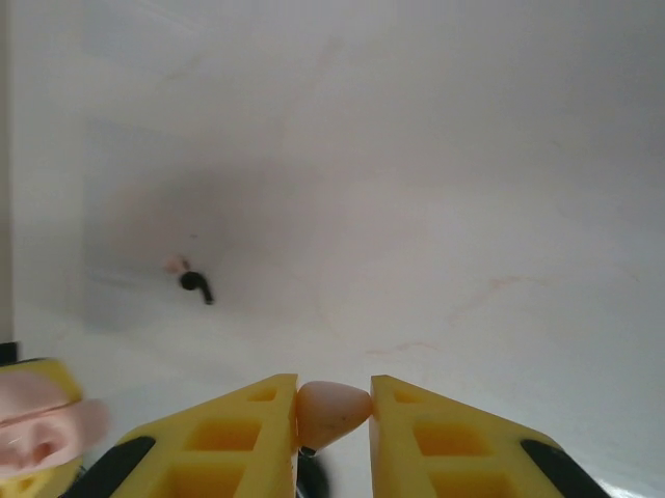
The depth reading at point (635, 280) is 6.2 inches.
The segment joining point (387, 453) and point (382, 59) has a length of 8.2 inches.
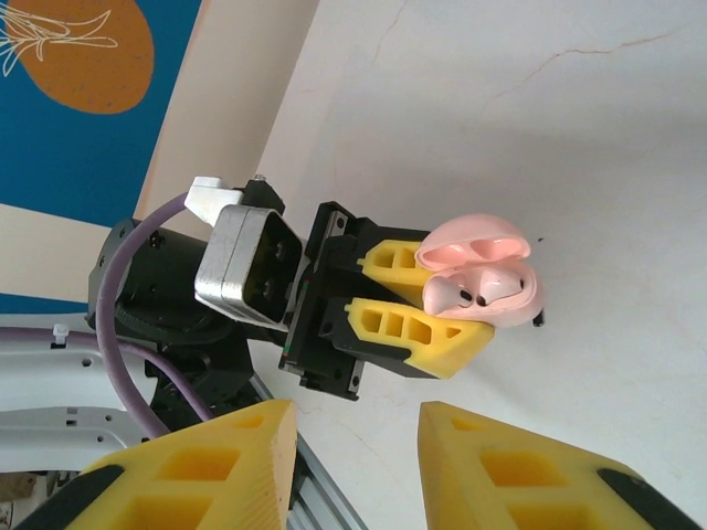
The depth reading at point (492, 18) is 14.6 inches.
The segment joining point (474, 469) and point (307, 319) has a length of 6.3 inches.
